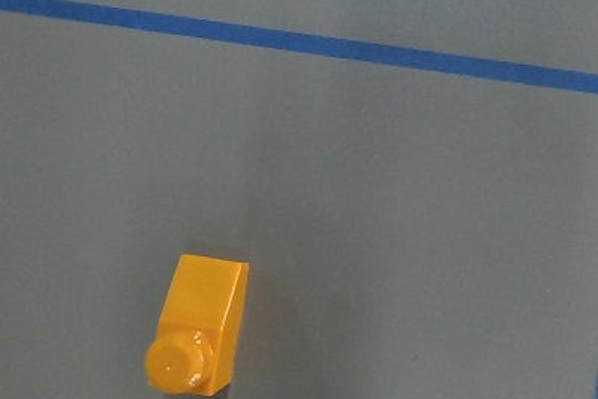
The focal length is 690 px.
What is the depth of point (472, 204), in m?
0.359
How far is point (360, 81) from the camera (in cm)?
36.3
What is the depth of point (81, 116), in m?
0.367
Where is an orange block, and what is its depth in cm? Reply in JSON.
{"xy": [189, 360], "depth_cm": 30.8}
